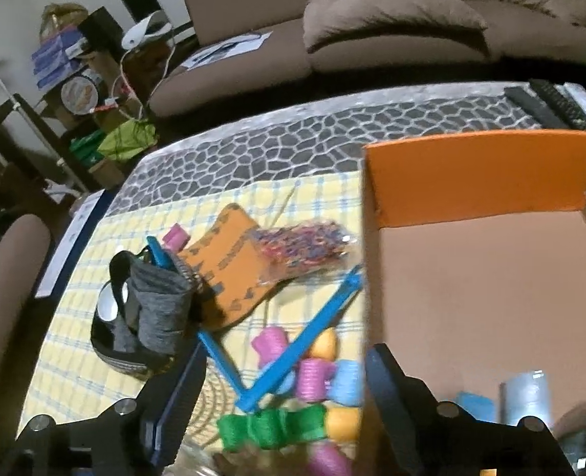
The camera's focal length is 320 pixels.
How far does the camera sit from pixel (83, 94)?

About 122.6 cm from the camera.

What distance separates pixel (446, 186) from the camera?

Roughly 24.6 cm.

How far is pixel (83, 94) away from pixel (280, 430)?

Best guess: 171.9 cm.

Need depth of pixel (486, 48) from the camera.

About 68.0 cm.

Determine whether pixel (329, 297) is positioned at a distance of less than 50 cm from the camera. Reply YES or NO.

YES

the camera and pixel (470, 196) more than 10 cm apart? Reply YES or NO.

YES

